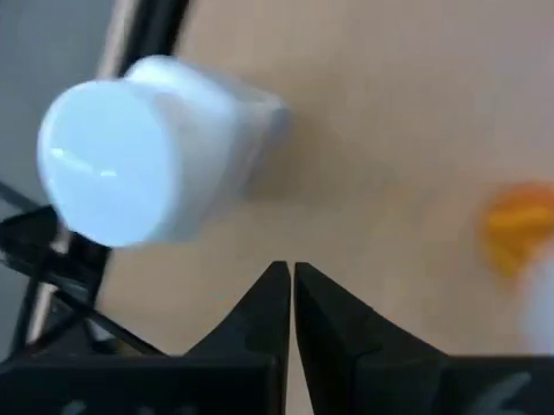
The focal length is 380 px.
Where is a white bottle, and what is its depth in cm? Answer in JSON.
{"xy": [150, 151], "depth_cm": 8.1}
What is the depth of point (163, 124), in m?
0.081
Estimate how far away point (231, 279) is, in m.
0.179
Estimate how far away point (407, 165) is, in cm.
14.4
